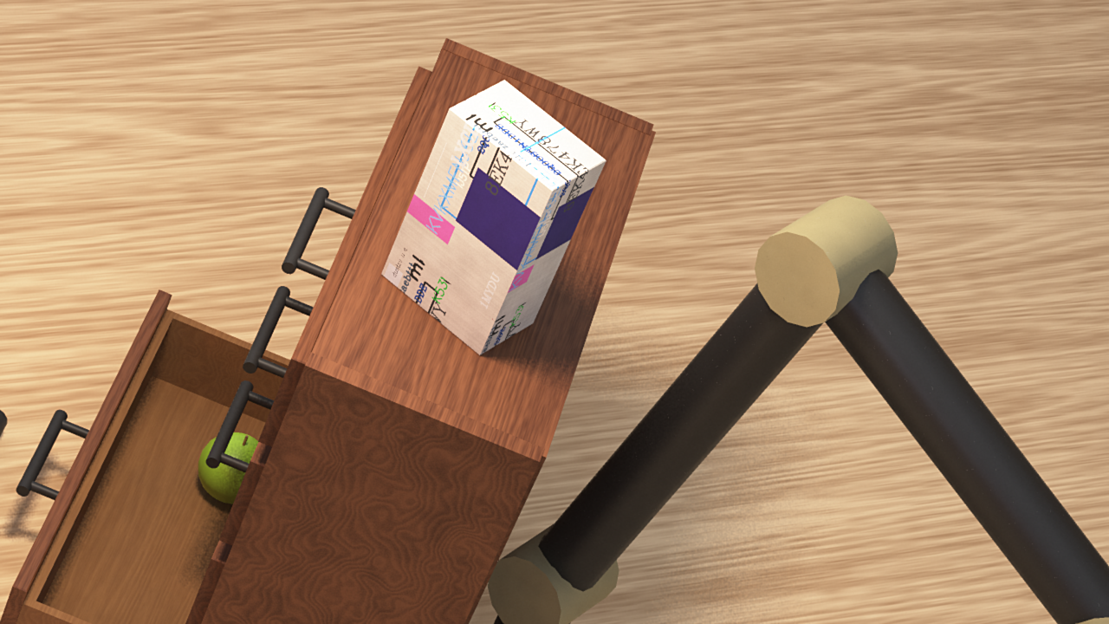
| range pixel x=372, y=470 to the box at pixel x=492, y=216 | 0.20 m |
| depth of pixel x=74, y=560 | 3.09 m |
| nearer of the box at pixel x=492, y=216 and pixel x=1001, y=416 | the box at pixel x=492, y=216 |
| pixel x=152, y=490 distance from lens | 3.18 m |
